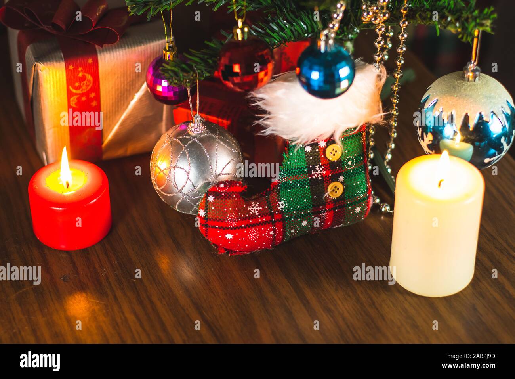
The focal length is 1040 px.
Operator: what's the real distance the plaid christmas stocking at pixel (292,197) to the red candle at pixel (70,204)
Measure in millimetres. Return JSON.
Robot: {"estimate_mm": 178}
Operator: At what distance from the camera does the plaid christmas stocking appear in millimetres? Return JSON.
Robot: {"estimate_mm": 833}
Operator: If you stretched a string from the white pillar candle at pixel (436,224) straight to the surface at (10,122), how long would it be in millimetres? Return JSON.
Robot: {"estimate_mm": 446}
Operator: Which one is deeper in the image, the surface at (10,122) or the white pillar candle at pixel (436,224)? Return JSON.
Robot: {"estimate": "surface at (10,122)"}
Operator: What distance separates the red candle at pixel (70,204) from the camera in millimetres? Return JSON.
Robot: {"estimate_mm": 833}
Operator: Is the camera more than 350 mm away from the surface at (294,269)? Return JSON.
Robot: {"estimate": true}
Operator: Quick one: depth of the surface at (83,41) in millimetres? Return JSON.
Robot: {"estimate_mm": 897}
